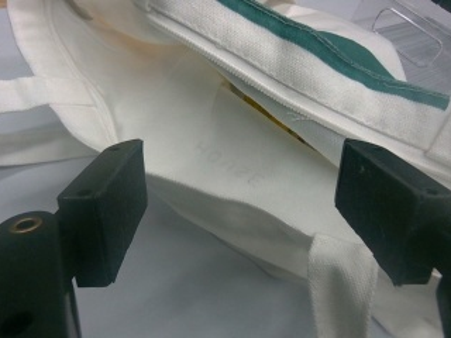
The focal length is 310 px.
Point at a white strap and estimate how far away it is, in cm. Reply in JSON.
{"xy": [341, 265], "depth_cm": 9.5}
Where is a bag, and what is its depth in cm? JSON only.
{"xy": [136, 64], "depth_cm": 21.5}
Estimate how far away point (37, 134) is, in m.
0.240
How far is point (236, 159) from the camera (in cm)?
19.6
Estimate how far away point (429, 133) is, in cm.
14.0
